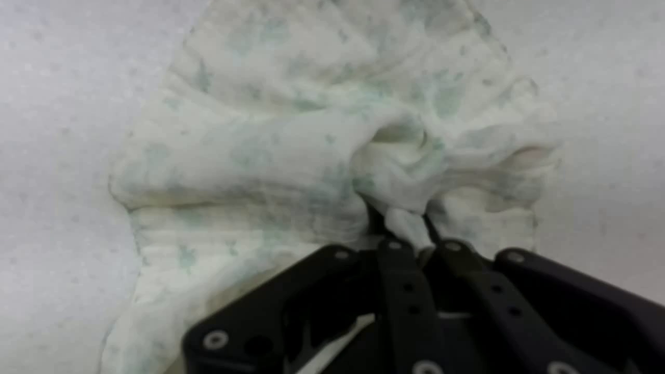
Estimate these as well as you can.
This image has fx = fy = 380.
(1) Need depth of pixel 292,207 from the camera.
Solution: approx. 14.8 cm
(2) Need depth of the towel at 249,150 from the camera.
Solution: approx. 14.2 cm
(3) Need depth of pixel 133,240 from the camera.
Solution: approx. 17.4 cm
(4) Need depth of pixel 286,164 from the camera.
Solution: approx. 14.0 cm
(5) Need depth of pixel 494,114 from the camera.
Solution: approx. 15.1 cm
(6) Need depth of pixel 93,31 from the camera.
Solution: approx. 14.3 cm
